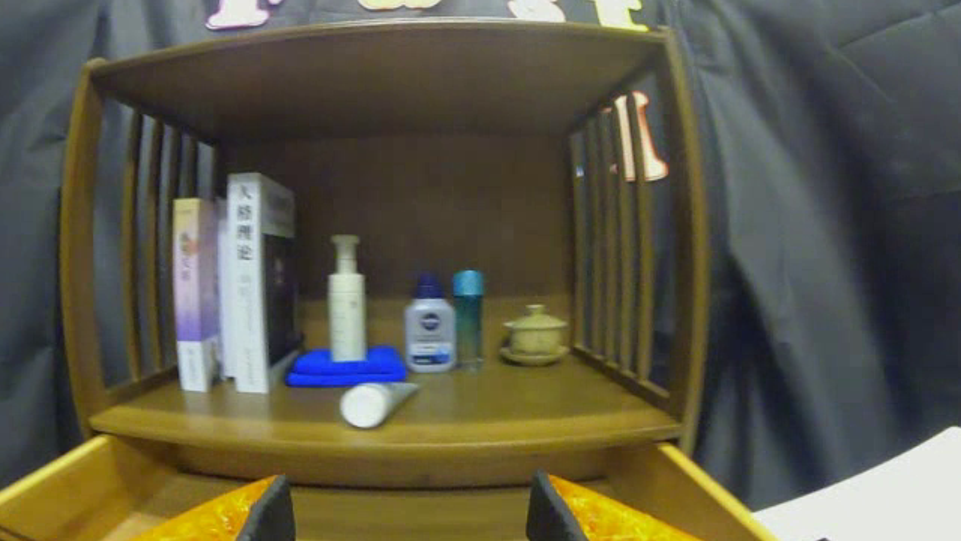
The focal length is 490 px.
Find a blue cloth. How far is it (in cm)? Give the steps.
Location: (316, 370)
Opposite edges: (288, 369), (403, 363)
Size in the image = √((403 − 288)² + (369 − 363)²) = 115 px
Real size ≈ 13.2 cm
Depth = focal length × real size ÷ size in the image = 490 × 13.2 ÷ 115 = 56.2 cm
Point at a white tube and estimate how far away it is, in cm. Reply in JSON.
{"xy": [368, 403], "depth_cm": 40.3}
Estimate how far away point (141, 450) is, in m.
0.416
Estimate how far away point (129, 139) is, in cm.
45.5
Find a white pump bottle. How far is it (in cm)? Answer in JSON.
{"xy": [349, 283], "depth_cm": 60.1}
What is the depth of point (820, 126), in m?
0.778
